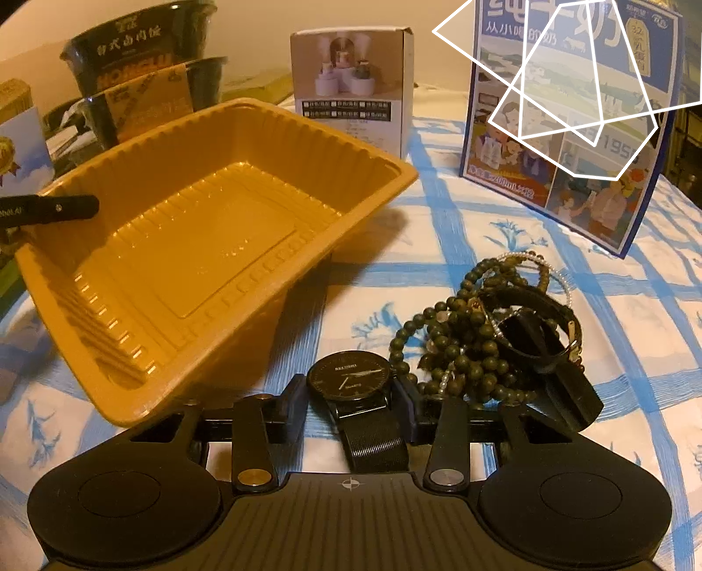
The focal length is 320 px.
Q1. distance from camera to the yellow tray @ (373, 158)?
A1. 26.2 cm

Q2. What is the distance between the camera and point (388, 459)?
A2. 11.5 cm

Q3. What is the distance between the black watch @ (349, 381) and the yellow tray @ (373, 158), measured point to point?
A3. 20.1 cm

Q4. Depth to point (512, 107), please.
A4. 27.5 cm

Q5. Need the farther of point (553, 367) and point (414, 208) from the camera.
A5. Point (414, 208)

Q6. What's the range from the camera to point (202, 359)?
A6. 11.9 cm

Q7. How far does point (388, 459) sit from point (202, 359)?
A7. 8.2 cm

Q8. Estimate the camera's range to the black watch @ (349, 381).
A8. 13.8 cm

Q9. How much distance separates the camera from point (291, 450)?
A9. 14.6 cm

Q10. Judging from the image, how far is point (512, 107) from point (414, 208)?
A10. 16.6 cm

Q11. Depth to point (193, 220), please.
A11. 25.4 cm

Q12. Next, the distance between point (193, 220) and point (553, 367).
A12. 28.3 cm

